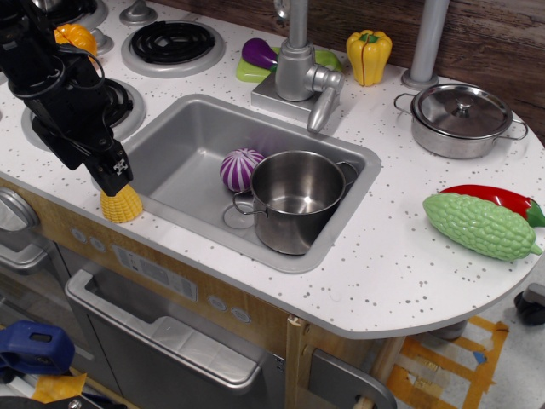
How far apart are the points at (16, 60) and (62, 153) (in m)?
0.116
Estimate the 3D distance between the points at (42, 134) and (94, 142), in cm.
6.9
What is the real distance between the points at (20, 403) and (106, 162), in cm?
18.7
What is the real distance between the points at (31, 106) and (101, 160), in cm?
7.9
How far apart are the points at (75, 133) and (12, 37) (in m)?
0.080
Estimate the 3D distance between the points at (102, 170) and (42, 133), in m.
0.068
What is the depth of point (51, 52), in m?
0.348
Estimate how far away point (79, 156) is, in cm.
45.2
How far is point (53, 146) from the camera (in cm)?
42.5
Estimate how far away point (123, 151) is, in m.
0.399
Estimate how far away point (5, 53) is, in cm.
32.5
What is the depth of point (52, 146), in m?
0.424
